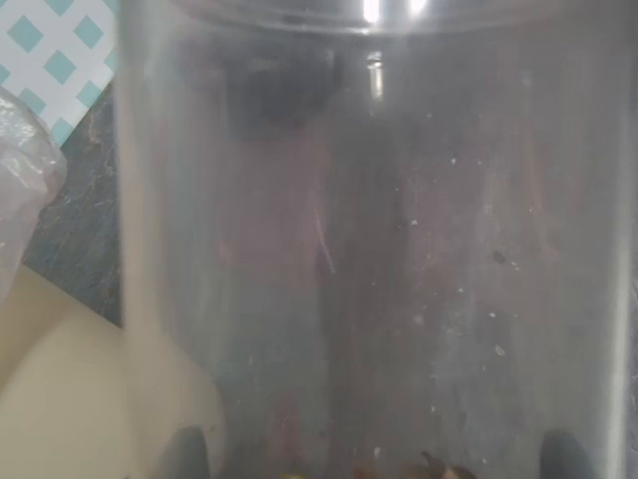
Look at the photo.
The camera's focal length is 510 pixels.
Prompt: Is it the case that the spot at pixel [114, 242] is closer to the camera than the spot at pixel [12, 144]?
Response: no

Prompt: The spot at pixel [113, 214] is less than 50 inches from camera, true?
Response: yes

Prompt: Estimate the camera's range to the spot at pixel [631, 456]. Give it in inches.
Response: around 9.4 inches

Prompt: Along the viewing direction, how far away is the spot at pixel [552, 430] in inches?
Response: around 7.3 inches

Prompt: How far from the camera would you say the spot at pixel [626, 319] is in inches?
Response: around 10.4 inches

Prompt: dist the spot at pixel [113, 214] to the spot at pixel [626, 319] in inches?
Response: around 17.3 inches

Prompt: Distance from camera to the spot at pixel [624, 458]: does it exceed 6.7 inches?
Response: yes

